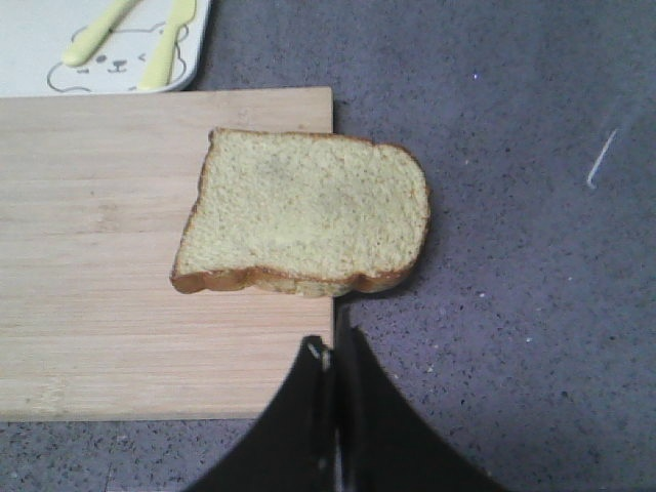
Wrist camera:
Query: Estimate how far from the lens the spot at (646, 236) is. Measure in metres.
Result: about 0.311 metres
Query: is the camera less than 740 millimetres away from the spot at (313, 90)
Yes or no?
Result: yes
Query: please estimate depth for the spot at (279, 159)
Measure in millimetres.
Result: about 319 millimetres
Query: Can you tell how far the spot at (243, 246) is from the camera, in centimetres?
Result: about 28.4 centimetres
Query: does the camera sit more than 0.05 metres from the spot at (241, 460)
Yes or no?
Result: yes
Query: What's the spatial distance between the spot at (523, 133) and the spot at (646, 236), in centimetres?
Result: about 10.5 centimetres
